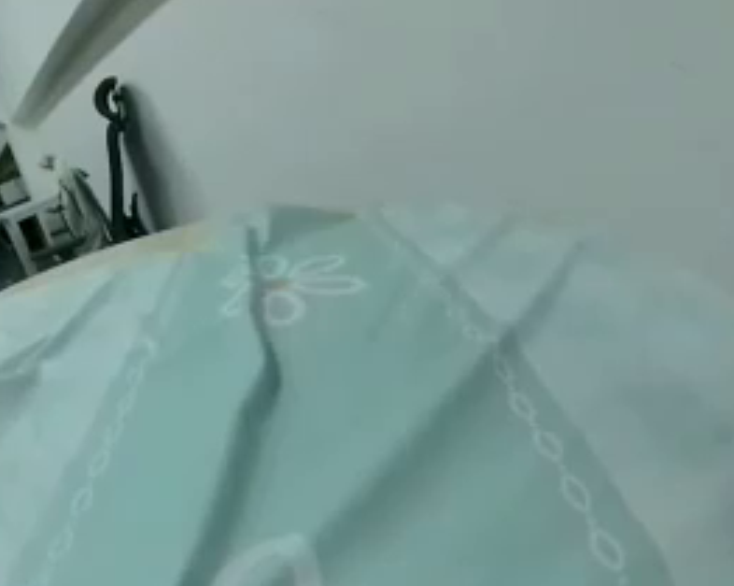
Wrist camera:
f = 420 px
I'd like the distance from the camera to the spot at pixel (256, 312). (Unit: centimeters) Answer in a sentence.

Relative to the camera, the spot at pixel (256, 312) sits at a depth of 33.0 cm.

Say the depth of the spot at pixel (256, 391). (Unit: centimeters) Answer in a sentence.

From the lens, the spot at pixel (256, 391) is about 24.0 cm away.

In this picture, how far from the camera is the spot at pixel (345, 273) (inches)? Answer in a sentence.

Measured from the camera, the spot at pixel (345, 273) is 15.2 in away.

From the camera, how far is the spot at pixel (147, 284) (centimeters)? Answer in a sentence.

The estimated depth of the spot at pixel (147, 284) from the camera is 41.9 cm.

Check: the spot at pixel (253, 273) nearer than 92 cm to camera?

yes

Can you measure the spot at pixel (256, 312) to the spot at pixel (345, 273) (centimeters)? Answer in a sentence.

The direct distance between the spot at pixel (256, 312) and the spot at pixel (345, 273) works out to 9.3 cm.

